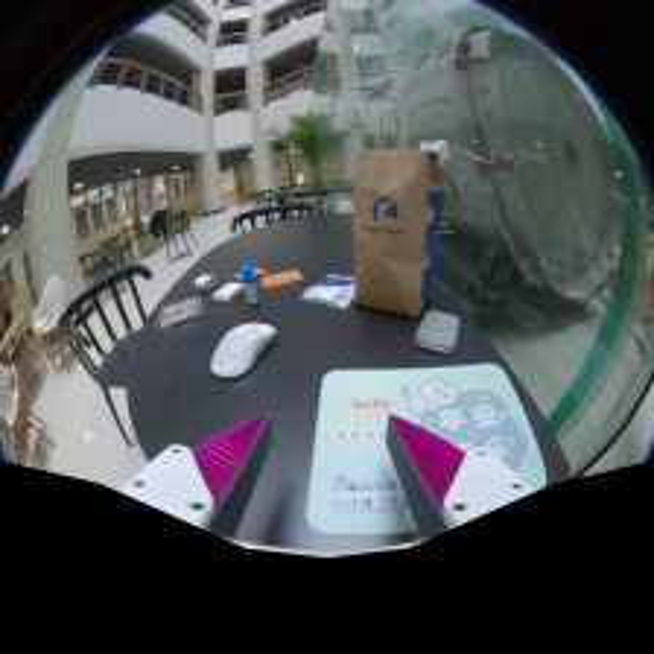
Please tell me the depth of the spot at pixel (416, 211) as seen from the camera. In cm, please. 34 cm
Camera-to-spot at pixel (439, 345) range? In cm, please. 35 cm
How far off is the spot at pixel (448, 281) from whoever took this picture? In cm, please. 180 cm
